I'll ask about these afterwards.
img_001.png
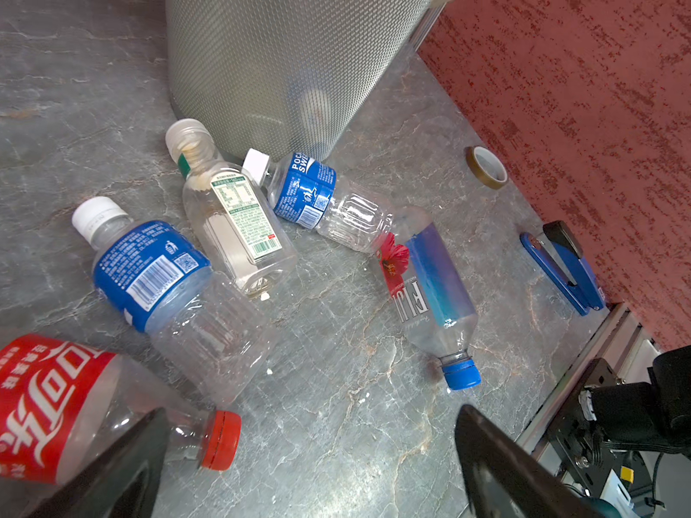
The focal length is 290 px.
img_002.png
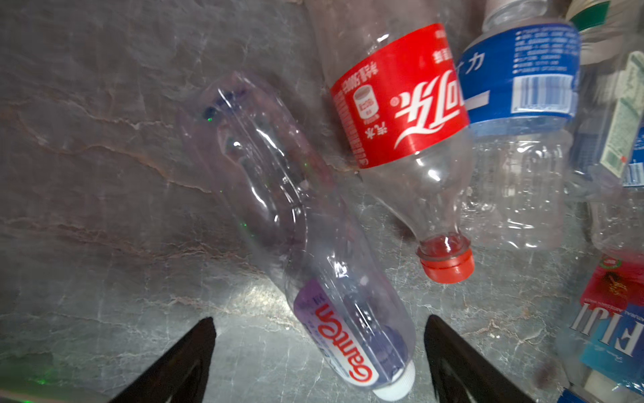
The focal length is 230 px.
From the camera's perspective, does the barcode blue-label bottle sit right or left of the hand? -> right
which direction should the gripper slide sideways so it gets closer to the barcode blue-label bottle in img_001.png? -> left
